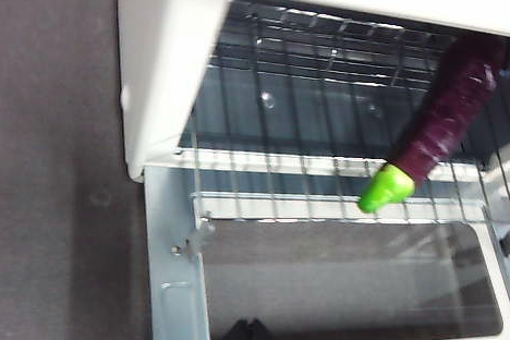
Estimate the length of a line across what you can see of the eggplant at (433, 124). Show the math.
Physical size ≈ 3.2 cm
Endpoints: (417, 115), (460, 140)
Size in pixels = sqrt((460 - 417)^2 + (140 - 115)^2) = 50 px
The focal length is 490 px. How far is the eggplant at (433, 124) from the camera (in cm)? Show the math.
Depth = focal length * physical size / size in pixels = 490 * 3.2 / 50 = 31.4 cm
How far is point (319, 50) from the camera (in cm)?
40.8
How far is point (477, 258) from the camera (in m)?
0.396
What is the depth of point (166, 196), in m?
0.312
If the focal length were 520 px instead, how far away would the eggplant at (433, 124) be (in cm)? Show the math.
Depth = focal length * physical size / size in pixels = 520 * 3.2 / 50 = 33.3 cm
